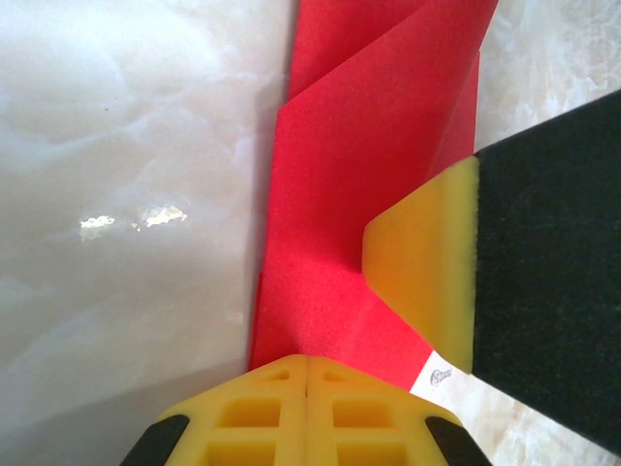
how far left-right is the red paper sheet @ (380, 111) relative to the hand Right: 0.02 metres.
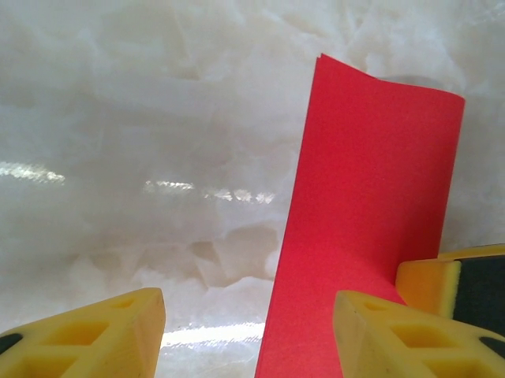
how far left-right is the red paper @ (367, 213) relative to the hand Right: 0.06 metres.
